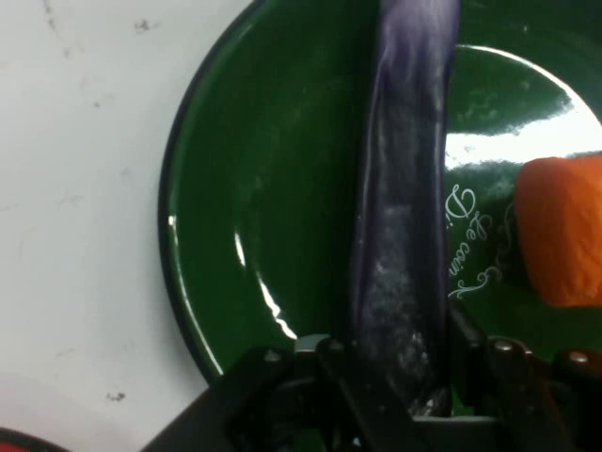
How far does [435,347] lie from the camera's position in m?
0.170

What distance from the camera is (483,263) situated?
0.732 feet

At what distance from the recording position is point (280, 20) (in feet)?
0.683

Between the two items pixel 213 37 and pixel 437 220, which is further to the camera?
pixel 213 37

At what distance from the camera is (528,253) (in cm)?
20.7

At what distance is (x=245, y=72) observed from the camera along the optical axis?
212mm

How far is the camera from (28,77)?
0.239m

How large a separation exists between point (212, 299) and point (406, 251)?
75mm

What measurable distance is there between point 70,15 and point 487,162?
18.3cm

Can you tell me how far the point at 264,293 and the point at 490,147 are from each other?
0.107 m

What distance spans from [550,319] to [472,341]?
9.5 centimetres

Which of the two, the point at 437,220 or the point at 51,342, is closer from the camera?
the point at 437,220

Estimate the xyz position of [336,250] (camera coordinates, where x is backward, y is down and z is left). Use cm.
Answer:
(-22.2, 1.0, -1.4)

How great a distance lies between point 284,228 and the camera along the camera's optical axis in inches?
8.80

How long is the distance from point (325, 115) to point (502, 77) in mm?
73

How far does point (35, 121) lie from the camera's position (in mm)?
237

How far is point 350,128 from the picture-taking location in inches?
8.95

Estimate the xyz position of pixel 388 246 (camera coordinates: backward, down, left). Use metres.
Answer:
(-0.176, 0.006, -0.027)

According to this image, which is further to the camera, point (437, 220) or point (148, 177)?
point (148, 177)

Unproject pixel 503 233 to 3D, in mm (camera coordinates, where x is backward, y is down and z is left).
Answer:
(-224, 3, -79)

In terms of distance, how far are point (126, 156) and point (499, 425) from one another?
17.8cm
